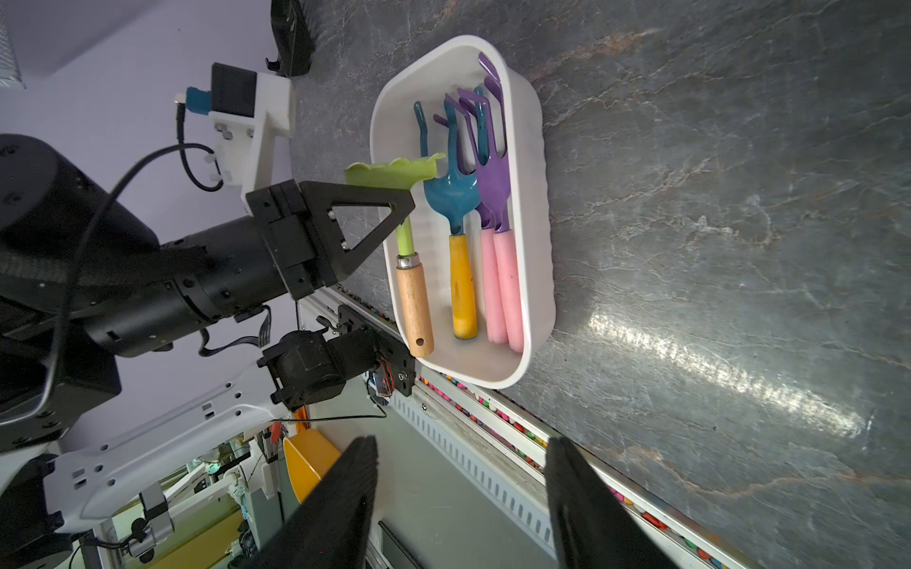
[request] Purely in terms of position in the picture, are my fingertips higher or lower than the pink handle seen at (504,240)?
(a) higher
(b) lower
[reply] (b)
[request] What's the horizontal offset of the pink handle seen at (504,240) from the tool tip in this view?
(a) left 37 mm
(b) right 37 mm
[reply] (b)
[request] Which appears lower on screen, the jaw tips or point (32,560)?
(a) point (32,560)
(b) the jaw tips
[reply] (a)
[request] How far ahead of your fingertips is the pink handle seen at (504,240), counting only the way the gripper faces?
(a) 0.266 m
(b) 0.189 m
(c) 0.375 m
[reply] (b)
